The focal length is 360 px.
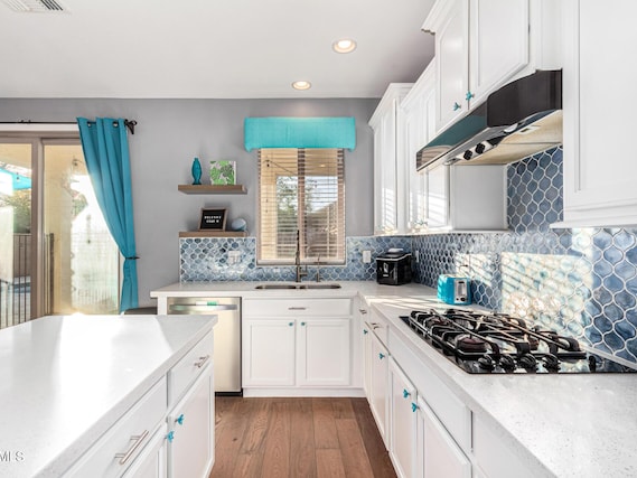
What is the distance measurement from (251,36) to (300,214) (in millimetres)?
1584

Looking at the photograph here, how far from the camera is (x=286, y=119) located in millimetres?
3373

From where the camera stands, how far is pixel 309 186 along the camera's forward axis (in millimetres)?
3509

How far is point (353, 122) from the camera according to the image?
135 inches

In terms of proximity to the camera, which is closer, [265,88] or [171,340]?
[171,340]

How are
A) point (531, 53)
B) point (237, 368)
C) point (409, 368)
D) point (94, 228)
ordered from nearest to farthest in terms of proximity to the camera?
point (531, 53) < point (409, 368) < point (237, 368) < point (94, 228)

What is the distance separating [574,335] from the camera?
1410mm

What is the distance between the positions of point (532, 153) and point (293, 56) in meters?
1.85

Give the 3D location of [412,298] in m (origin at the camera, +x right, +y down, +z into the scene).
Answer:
(0.62, 0.39, 2.41)

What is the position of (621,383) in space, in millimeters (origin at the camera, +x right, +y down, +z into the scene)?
(819, 391, 1011)

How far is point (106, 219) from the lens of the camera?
130 inches

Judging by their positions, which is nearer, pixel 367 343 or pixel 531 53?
pixel 531 53

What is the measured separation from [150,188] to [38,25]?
1479 mm

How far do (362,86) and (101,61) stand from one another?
214cm

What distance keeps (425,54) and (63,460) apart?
9.83 feet

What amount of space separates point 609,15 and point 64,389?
155 centimetres

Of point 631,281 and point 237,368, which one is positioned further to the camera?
point 237,368

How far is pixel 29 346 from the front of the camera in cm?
118

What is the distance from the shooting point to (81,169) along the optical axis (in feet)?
11.3

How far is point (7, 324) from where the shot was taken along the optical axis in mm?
3383

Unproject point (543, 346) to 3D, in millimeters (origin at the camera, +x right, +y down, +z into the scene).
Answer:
(805, 386, 1327)

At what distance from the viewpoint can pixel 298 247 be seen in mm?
3395

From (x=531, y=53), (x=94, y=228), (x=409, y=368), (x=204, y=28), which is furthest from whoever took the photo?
(x=94, y=228)
